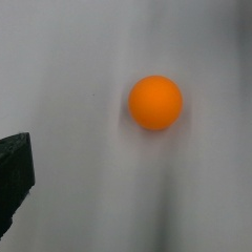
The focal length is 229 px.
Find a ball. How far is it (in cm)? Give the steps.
Location: (155, 103)
Opposite edges: (128, 103), (182, 103)
Span in pixels = 182 − 128 = 54 px
Physical span ≈ 3.8 cm
Depth = focal length × physical span ÷ span in pixels = 229 × 3.8 ÷ 54 = 16.1 cm
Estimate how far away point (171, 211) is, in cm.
16.9
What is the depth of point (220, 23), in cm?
20.8
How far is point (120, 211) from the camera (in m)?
0.175
